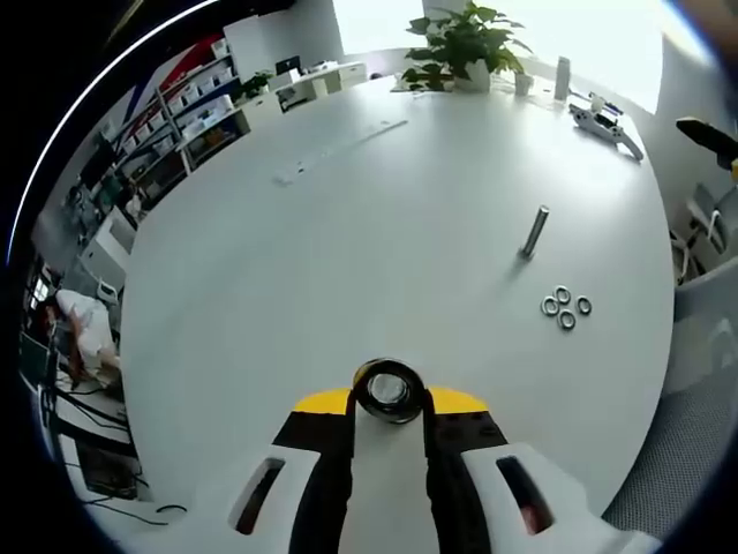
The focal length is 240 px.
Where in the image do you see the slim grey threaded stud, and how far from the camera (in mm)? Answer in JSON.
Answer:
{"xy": [535, 230], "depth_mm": 190}

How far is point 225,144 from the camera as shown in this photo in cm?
326.9

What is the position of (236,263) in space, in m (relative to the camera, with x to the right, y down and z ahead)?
(-0.198, -0.023, 0.277)

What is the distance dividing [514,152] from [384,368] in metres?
0.414

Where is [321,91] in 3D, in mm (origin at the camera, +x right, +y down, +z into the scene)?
(-965, -2775, 2683)

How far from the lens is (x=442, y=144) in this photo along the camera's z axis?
14.54 inches

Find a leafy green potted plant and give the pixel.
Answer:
(461, 42)

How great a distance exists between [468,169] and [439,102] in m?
0.405

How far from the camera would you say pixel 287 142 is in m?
0.498

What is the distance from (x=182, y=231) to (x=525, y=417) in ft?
2.031

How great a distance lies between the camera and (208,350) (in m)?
0.211

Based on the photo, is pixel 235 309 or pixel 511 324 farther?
pixel 235 309

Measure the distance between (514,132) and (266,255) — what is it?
51.9cm

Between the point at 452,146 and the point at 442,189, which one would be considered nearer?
the point at 442,189

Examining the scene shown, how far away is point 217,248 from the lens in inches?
12.04

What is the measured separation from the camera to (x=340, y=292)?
0.228 m

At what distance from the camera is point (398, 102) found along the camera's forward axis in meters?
0.568

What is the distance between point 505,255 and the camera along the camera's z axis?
225 millimetres

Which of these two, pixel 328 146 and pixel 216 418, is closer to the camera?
pixel 216 418

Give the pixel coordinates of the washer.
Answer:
(389, 389)

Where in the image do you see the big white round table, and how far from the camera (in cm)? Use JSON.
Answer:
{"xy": [346, 230], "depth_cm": 27.6}
